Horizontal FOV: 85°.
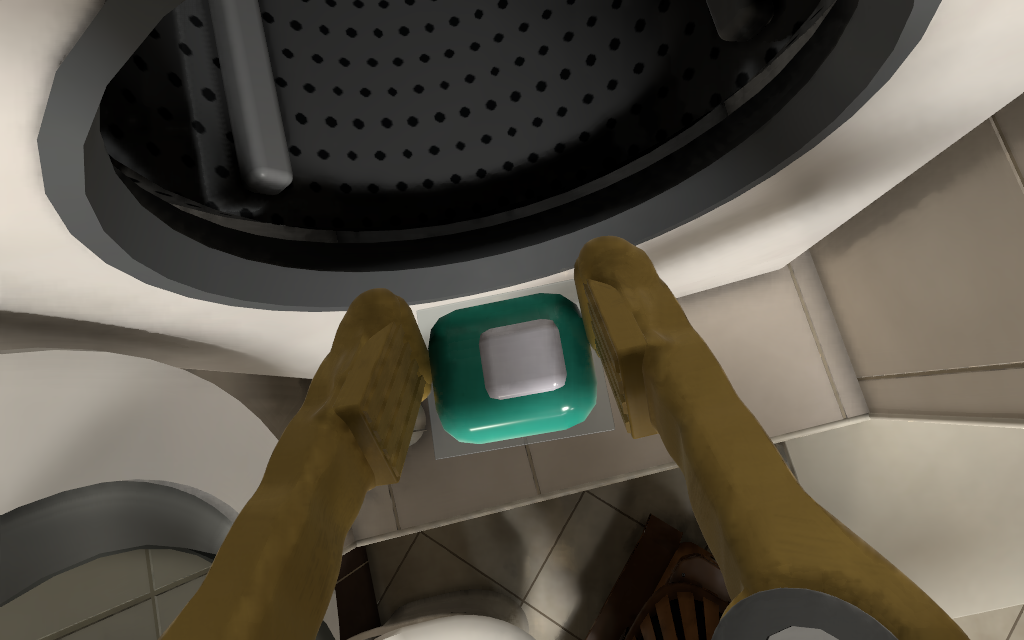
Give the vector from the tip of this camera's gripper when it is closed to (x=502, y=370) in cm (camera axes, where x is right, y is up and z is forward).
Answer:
(0.1, -1.2, -1.0)

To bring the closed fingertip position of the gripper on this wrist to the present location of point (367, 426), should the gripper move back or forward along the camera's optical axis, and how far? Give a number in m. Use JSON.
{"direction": "back", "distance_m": 0.032}

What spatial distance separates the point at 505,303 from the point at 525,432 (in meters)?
0.031

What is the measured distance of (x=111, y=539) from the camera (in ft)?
0.932

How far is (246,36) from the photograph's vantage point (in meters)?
0.412

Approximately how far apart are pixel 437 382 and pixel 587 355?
0.036m

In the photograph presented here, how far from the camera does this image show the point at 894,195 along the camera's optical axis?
53.8 centimetres

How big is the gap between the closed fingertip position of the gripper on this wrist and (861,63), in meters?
0.222

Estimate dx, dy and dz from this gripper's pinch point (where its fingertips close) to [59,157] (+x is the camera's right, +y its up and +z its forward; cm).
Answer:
(-12.6, 4.6, 2.2)

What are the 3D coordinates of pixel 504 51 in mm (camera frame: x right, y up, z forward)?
(-7, 250, 519)

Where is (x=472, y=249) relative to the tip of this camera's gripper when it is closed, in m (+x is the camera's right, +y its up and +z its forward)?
(-0.028, 0.054, 0.298)

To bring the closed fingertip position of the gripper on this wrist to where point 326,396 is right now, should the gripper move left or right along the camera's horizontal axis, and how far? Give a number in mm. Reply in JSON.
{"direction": "left", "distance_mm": 34}

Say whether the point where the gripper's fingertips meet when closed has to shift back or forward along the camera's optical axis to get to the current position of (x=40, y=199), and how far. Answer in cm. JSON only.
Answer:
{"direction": "forward", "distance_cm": 4.4}

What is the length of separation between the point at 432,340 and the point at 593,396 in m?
0.041

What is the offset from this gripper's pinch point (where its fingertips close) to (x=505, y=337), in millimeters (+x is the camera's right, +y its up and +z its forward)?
(1, -4, -9)

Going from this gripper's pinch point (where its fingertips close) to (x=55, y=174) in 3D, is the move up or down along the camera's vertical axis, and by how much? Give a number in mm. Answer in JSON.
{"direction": "up", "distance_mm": 43}

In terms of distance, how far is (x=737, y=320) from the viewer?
29.70 inches

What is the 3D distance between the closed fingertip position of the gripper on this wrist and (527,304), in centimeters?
0.8

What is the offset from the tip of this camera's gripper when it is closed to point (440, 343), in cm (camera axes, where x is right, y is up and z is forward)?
(-1.4, -0.6, -0.4)

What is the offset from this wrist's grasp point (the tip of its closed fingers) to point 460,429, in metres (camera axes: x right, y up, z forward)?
(-0.009, -0.026, -0.007)
